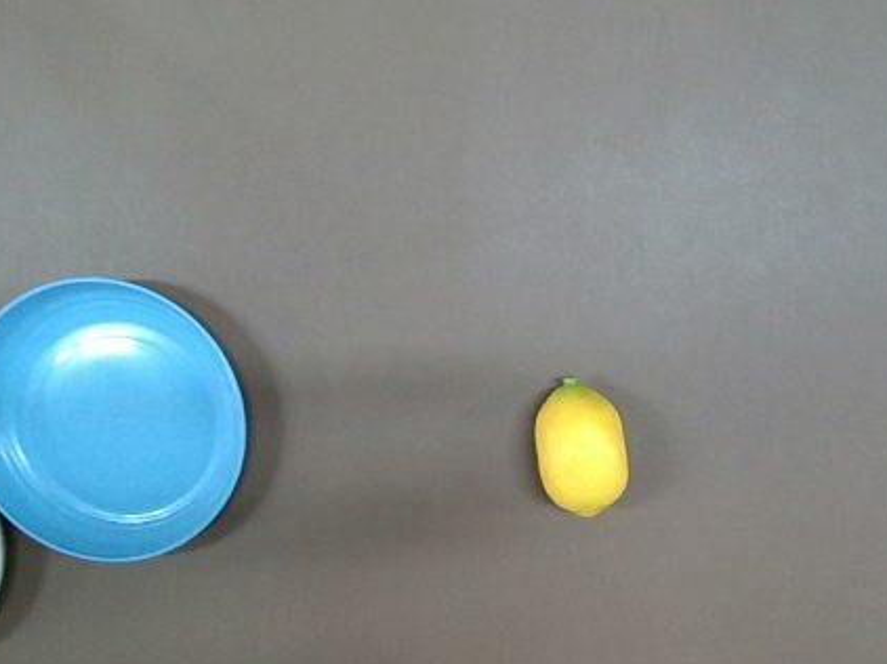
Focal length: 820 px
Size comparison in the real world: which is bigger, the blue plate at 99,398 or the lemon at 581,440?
blue plate

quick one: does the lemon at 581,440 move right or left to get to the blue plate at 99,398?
left

